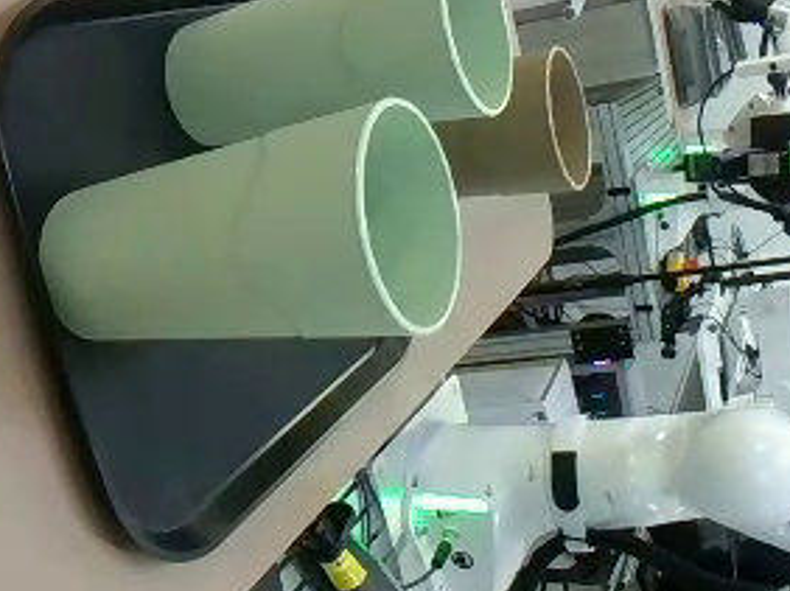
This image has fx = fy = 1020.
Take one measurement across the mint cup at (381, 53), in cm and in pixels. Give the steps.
True size ≈ 17.3 cm
Opposite edges: (179, 120), (509, 12)
Size in pixels = √((509 − 179)² + (120 − 12)²) = 347 px
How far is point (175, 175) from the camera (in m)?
0.371
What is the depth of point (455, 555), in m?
0.989
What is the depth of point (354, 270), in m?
0.332
